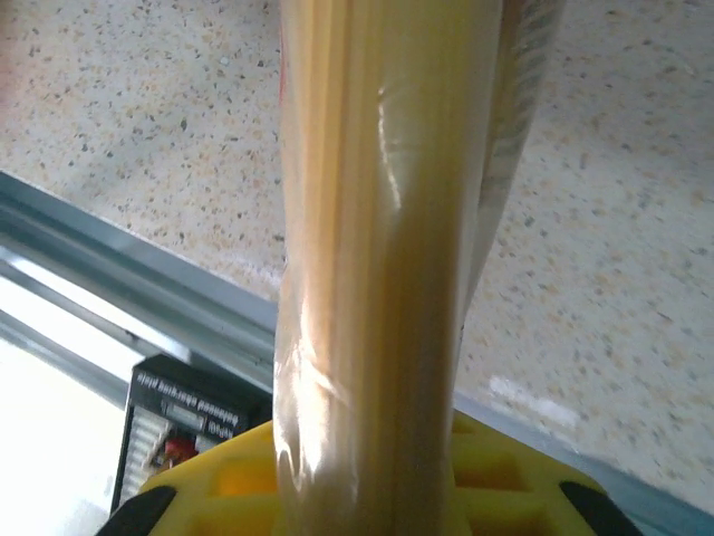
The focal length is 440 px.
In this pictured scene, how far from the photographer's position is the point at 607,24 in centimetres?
15.7

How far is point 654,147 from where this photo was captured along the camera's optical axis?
15.8 cm

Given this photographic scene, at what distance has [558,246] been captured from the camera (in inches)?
6.79

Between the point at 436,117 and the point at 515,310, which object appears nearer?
the point at 436,117

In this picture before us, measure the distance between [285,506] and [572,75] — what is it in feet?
0.57

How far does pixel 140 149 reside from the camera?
0.718 ft

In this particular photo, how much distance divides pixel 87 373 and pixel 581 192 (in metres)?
0.27

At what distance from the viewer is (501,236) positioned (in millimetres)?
178

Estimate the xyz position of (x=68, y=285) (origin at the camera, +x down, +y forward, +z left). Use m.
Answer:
(0.007, 0.245, 0.164)

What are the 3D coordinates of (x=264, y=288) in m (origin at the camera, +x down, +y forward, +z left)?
(0.008, 0.211, 0.045)

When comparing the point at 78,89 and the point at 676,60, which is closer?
the point at 676,60

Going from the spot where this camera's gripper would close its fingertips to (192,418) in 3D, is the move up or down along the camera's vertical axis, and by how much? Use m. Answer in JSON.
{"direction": "down", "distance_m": 0.035}

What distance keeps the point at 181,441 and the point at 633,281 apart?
21.4 centimetres

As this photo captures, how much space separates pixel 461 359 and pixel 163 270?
0.16 meters

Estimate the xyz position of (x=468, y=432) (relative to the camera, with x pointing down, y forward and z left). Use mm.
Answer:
(29, 78, -20)

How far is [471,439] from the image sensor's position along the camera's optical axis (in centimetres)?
7.6

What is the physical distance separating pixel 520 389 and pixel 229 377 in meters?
0.14

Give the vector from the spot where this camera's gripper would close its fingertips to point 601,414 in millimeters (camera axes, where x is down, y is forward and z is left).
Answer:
(24, 84, -98)

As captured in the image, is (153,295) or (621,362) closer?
(621,362)

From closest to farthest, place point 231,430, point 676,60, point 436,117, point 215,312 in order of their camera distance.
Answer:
point 436,117 → point 676,60 → point 231,430 → point 215,312

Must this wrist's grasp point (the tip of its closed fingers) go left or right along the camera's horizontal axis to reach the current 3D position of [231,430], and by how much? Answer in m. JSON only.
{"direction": "left", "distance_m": 0.061}

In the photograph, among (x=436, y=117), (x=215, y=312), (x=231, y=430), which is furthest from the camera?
(x=215, y=312)

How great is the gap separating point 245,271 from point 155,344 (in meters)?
0.07

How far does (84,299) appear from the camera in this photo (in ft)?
0.80

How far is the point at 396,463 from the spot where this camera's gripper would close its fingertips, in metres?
0.04

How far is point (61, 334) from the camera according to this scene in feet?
0.83

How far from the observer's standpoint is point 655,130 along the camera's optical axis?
15.8 cm
